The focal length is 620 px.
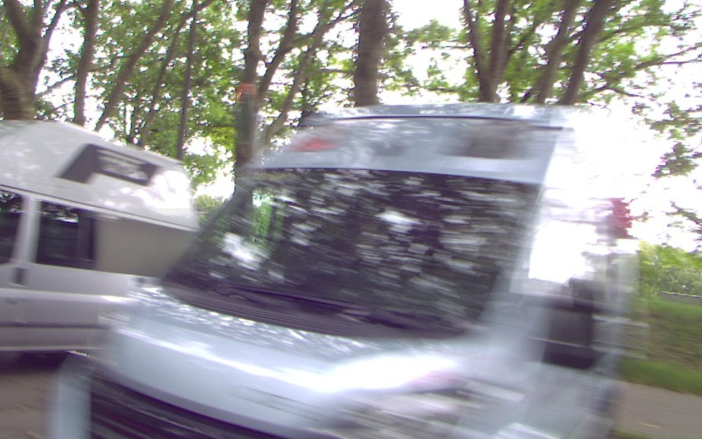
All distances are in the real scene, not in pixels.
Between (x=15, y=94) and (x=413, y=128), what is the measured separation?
9.44 m

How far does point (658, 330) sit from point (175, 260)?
50.5 feet

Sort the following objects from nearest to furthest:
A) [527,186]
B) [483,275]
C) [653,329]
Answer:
[527,186]
[483,275]
[653,329]

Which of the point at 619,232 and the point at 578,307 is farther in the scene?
the point at 619,232

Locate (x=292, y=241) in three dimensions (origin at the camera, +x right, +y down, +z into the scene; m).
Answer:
(-0.40, 0.15, 4.16)

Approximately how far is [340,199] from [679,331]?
13.9m

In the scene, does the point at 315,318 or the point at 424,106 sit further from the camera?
the point at 424,106

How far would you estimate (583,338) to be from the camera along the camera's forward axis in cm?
245

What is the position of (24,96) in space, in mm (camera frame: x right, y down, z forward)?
(-5832, -2122, 10697)

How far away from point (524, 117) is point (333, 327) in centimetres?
175

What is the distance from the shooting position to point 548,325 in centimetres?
251

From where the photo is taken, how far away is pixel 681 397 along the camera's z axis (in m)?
10.4

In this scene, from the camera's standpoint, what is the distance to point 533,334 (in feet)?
7.90

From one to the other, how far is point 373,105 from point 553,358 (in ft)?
7.11

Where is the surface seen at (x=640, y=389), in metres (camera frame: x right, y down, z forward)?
(4.86, 2.77, 10.68)

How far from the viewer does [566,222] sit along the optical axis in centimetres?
291

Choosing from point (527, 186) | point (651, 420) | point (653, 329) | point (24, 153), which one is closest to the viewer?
point (527, 186)

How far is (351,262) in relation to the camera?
423 centimetres

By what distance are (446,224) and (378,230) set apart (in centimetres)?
306

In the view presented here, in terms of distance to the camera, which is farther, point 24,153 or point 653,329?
point 653,329

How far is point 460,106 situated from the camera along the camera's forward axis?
3799mm

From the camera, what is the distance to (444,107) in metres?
3.82

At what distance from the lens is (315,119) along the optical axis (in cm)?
421
